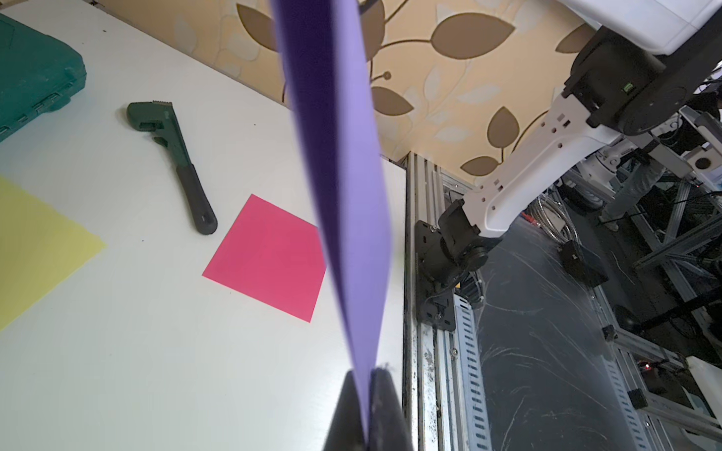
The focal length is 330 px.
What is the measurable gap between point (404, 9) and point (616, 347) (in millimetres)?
798

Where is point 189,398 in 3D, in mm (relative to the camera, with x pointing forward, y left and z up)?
(343, 169, -158)

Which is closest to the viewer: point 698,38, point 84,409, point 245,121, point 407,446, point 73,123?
point 407,446

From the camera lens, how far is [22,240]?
34.9 cm

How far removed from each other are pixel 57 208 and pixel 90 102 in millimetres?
179

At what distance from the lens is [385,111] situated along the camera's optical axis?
2.421 feet

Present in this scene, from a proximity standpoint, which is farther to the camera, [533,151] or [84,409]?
[533,151]

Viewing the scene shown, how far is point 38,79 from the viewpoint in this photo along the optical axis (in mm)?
395

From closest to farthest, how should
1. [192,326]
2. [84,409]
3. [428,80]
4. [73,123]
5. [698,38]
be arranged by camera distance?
[698,38] < [84,409] < [192,326] < [73,123] < [428,80]

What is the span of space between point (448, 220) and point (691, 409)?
2.212 ft

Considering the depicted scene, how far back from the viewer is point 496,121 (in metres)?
0.72

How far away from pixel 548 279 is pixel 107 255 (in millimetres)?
806

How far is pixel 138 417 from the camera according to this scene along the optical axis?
319mm

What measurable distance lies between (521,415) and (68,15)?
3.082 feet

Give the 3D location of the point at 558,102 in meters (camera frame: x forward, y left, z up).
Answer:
(0.383, -0.238, 0.139)

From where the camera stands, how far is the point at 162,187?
0.45 metres

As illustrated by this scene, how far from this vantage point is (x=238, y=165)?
528mm

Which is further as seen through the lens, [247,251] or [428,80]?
[428,80]

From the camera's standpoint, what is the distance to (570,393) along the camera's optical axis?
586 millimetres

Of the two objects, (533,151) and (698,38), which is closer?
(698,38)

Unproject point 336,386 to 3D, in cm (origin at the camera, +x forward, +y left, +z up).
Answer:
(41.4, 2.9, -18.0)

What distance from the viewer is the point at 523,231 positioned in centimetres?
82.2

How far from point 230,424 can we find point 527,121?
29.00 inches
